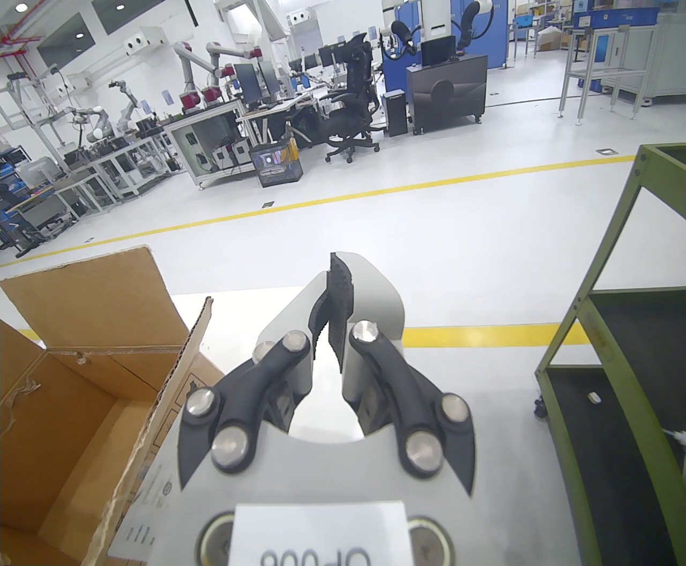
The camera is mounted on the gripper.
Which is the more distant of the point at (401, 168) and the point at (522, 349)? Answer in a sentence.
Of the point at (401, 168) and the point at (522, 349), the camera is farther from the point at (401, 168).
For this image, determine the depth of the point at (203, 350). Answer in meters. Answer in a sentence.
As far as I can tell, the point at (203, 350) is 0.51 m from the camera.
Checking: how far is the point at (118, 72) from my camera right now, in meters? Answer in a sentence.
Seen from the camera, the point at (118, 72) lies at a depth of 4.83 m.
